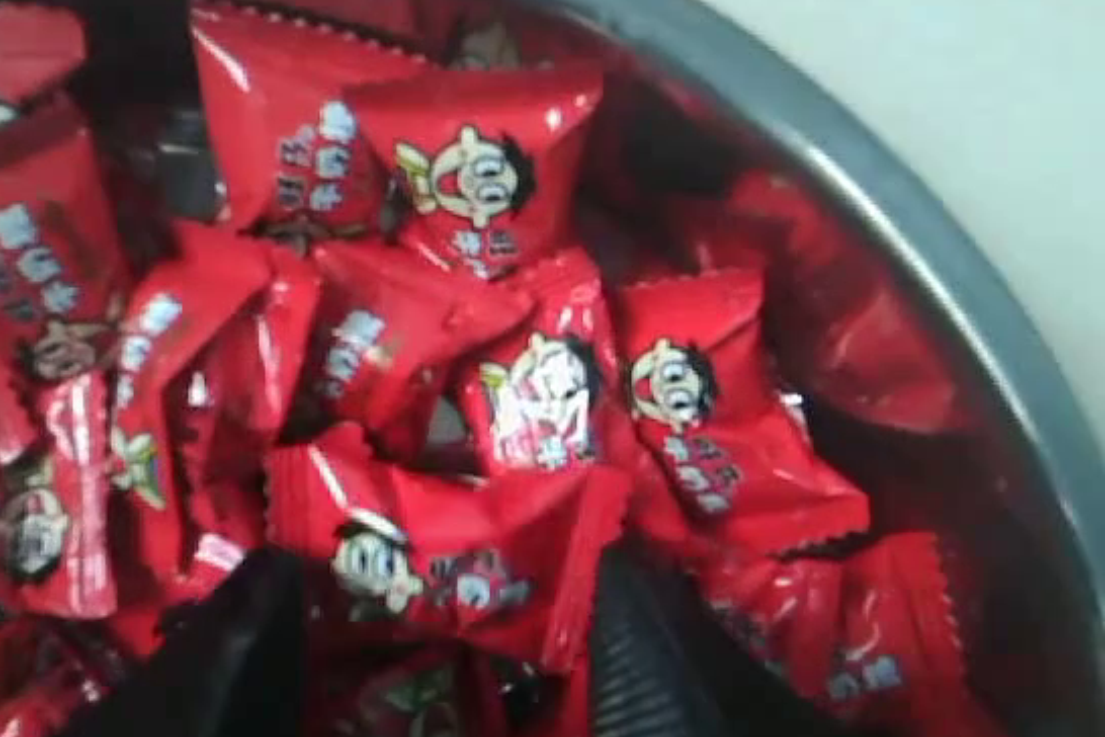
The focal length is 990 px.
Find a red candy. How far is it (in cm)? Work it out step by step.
Pixel: (486, 146)
Opposite edges: (473, 73), (484, 275)
Apparent span = √((484 − 473)² + (275 − 73)²) = 202 px
Physical span ≈ 2.3 cm
Depth = focal length × physical span ÷ apparent span = 990 × 2.3 ÷ 202 = 11.3 cm
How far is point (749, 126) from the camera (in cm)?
10.8
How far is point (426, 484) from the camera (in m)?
0.12
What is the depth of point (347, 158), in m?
0.12
